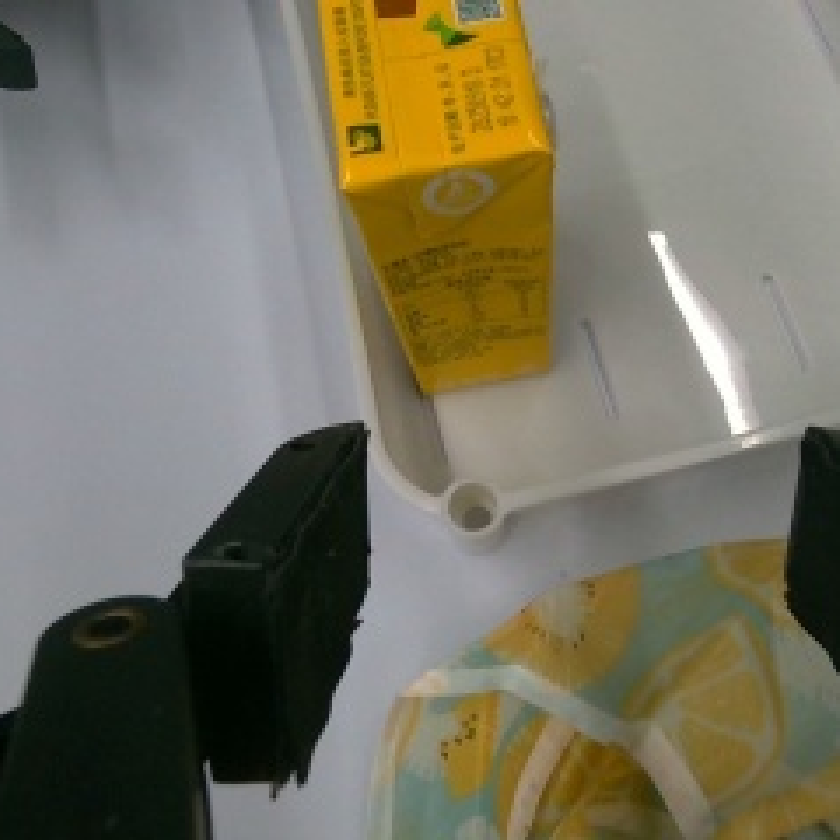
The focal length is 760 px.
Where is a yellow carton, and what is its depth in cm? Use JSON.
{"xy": [442, 141], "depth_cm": 14.3}
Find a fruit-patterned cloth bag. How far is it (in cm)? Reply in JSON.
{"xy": [649, 712], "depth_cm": 15.1}
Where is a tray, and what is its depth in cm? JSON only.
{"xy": [820, 271], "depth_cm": 25.4}
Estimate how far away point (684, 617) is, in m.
0.165
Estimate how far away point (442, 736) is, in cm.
20.0
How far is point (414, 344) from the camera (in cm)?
20.3
